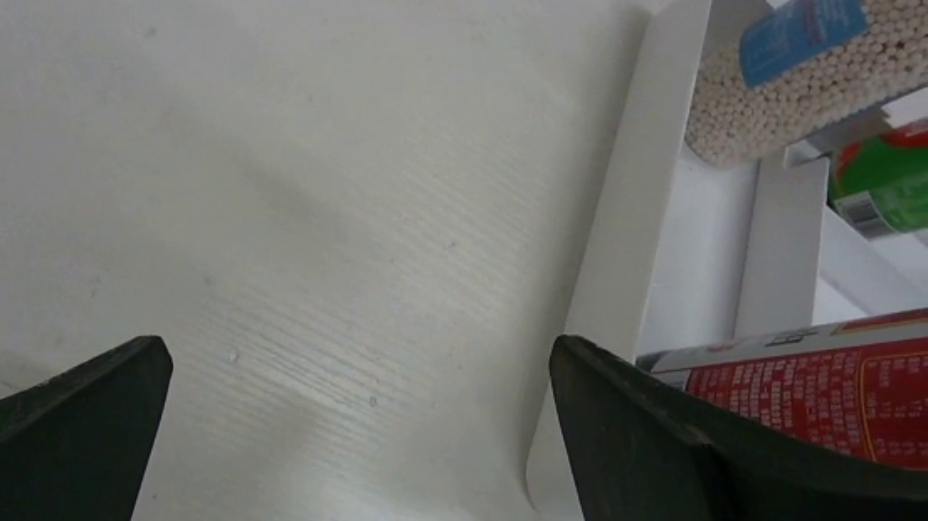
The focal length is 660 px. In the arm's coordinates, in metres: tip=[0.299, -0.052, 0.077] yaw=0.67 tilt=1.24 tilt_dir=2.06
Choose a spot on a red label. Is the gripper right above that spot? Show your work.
Red label: at (854, 402)
Spot straight below the gripper: (263, 390)
Offset right in the picture ≈ 0.125 m
Offset up in the picture ≈ -0.010 m
Picture right, in the arm's axes = (cos(yaw), sin(yaw)) = (cos(0.67), sin(0.67)) = (0.784, 0.621)
Picture up, in the arm's axes = (-sin(yaw), cos(yaw)) = (-0.621, 0.784)
Move = offset right × picture right + offset up × picture up = 0.125 × (0.784, 0.621) + (-0.010) × (-0.621, 0.784) = (0.104, 0.070) m
Target = tip + move = (0.299, -0.052) + (0.104, 0.070) = (0.403, 0.018) m
Distance to move = √(0.104² + 0.070²) = 0.125 m
Lined up (within 0.02 m)? 0.125 ≥ 0.02, so no
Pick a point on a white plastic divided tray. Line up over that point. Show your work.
White plastic divided tray: at (701, 252)
Spot straight below the gripper: (263, 390)
Offset right in the picture ≈ 0.208 m
Offset up in the picture ≈ 0.076 m
Picture right, in the arm's axes = (cos(yaw), sin(yaw)) = (cos(0.67), sin(0.67)) = (0.784, 0.621)
Picture up, in the arm's axes = (-sin(yaw), cos(yaw)) = (-0.621, 0.784)
Move = offset right × picture right + offset up × picture up = 0.208 × (0.784, 0.621) + 0.076 × (-0.621, 0.784) = (0.116, 0.189) m
Target = tip + move = (0.299, -0.052) + (0.116, 0.189) = (0.415, 0.137) m
Distance to move = √(0.116² + 0.189²) = 0.222 m
Lined up already (within 0.02 m)? 0.222 ≥ 0.02, so no
